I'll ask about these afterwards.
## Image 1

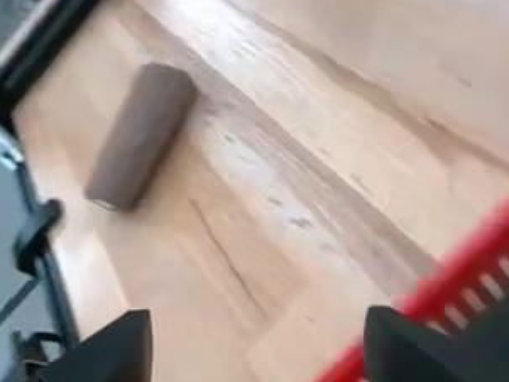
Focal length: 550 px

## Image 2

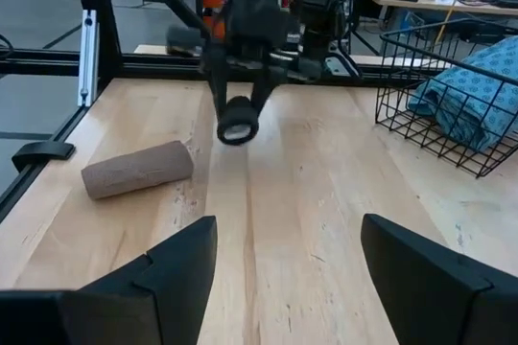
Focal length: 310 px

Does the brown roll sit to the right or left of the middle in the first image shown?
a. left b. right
a
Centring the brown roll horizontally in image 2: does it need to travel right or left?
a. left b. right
b
